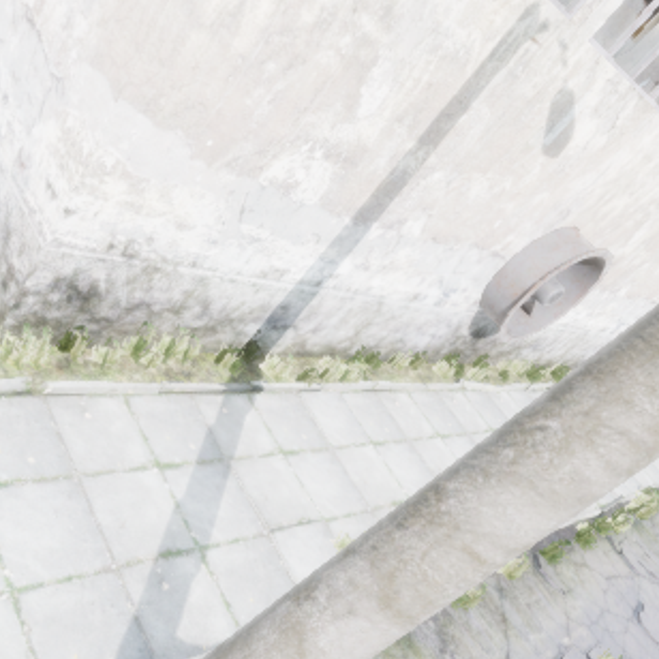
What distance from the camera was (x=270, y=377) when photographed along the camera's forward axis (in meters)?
9.68

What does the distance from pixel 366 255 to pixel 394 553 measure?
6934 mm

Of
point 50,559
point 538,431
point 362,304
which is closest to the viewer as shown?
point 538,431

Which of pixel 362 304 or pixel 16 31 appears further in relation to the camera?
pixel 362 304

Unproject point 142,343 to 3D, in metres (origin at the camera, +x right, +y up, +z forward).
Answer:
(-2.25, -0.19, 7.88)

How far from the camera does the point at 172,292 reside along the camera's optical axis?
7.74 metres

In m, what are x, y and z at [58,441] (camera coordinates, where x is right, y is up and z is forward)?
(-2.68, -1.12, 6.35)

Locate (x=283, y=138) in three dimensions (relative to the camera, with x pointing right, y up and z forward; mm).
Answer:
(-506, 1846, 6945)

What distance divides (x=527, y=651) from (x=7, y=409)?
712 centimetres

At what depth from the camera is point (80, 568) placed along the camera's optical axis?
5507 mm

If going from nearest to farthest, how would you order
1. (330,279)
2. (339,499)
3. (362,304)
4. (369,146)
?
1. (369,146)
2. (339,499)
3. (330,279)
4. (362,304)

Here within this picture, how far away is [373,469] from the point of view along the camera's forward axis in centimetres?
968

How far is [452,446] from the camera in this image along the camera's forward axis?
1182 cm

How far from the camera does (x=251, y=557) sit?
6.93 m

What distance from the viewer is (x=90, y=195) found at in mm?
6079

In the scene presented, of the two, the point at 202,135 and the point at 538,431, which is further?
the point at 202,135

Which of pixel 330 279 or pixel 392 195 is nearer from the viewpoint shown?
pixel 392 195

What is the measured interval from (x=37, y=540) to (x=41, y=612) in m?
0.66

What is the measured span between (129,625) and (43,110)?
4729mm

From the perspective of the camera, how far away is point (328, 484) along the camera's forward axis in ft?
28.7

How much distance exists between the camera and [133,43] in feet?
17.9

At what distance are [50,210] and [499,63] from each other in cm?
502

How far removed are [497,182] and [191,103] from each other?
5.19m
